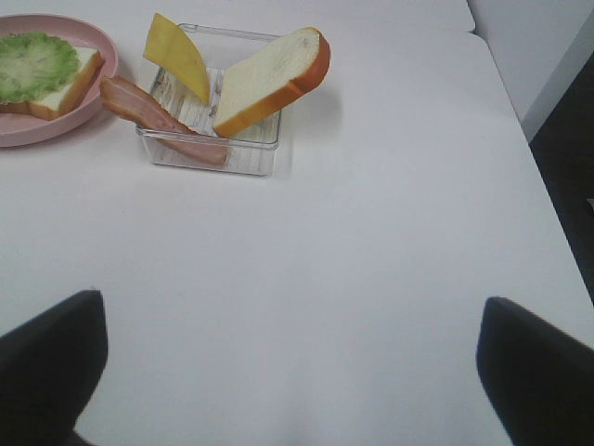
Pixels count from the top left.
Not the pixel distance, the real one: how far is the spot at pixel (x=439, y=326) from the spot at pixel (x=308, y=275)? Just about 11.2cm.
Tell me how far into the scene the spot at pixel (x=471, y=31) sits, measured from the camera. That's 66.7cm.
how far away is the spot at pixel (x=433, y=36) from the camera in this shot Its depth is about 64.6cm.
